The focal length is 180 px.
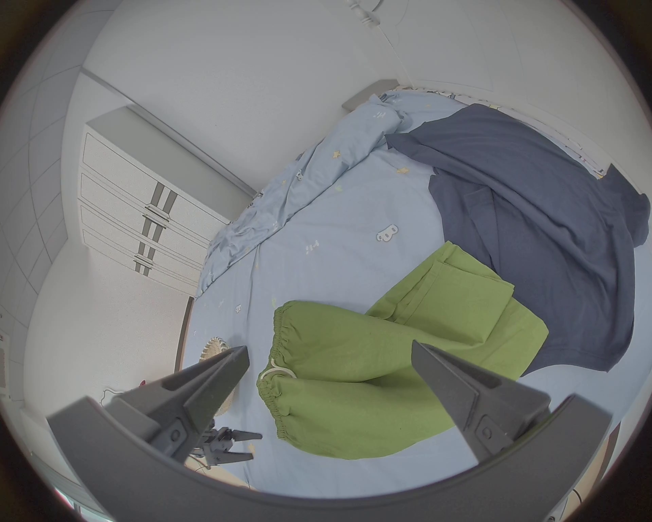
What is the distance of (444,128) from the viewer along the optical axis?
363mm

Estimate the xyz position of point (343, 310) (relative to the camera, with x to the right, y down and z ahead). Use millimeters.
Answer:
(33, 88, 313)

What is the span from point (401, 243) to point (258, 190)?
1704mm

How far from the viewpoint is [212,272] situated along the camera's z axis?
0.978 m

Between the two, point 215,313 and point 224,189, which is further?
point 224,189

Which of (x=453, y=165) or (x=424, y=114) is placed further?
(x=424, y=114)

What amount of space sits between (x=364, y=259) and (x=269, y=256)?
0.413m

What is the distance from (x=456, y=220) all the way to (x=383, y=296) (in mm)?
198

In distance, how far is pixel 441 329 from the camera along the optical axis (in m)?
0.220

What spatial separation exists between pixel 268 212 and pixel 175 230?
1.176m

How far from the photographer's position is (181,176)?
1.028 meters

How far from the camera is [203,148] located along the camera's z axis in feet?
3.959

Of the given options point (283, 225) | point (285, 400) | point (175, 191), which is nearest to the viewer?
point (285, 400)

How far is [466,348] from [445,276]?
113 mm

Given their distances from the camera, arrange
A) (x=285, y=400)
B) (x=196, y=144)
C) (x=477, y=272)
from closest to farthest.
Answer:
(x=477, y=272)
(x=285, y=400)
(x=196, y=144)

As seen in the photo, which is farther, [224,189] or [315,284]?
[224,189]

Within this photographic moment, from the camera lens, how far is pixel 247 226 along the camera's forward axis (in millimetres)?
796

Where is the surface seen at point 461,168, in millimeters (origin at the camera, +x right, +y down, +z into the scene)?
(285, -195, 283)

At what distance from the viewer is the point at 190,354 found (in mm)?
825

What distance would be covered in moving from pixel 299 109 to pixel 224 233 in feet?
3.723

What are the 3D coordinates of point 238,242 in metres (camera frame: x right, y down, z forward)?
(-0.447, -0.100, 0.847)

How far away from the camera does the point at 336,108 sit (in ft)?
3.790

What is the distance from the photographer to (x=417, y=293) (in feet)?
0.875
